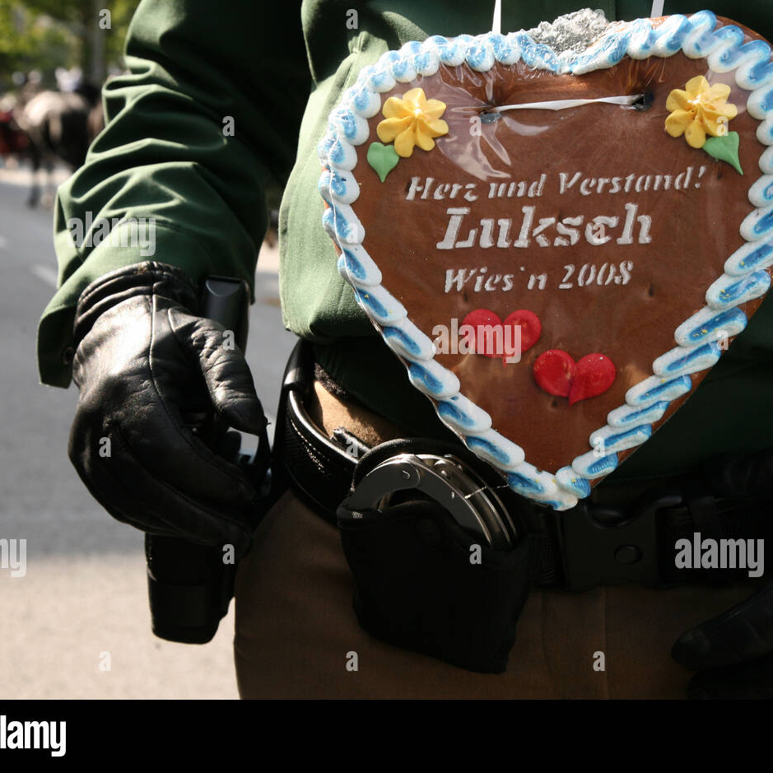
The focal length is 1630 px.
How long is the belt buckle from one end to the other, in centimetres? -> Roughly 6.9 centimetres.
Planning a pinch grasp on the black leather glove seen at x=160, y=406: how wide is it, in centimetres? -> Roughly 9.8 centimetres.
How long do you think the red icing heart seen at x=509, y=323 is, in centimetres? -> Roughly 3.8 centimetres.
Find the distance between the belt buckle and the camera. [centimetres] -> Roughly 81.5 centimetres.
